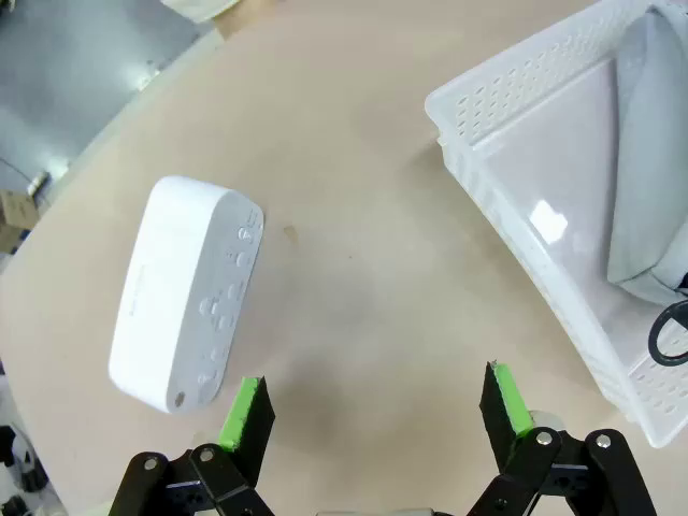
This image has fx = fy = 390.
Depth-wise, of the basket @ <516, 215> and the grey pouch @ <656, 162>, the nearer is the basket.
The segment joining the point at <316, 495> and the basket @ <516, 215> has a length of 8.6 inches.
The 3D distance between the grey pouch @ <656, 162> and the point at <497, 169> comes to 5.0 inches.
Of the point at <670, 289> and the point at <90, 70>, the one nearer the lens is the point at <670, 289>.
Relative to the camera, the point at <372, 31> sits at a depth of 10.4 inches.
The point at <350, 88> appears at a camera distance of 10.3 inches.
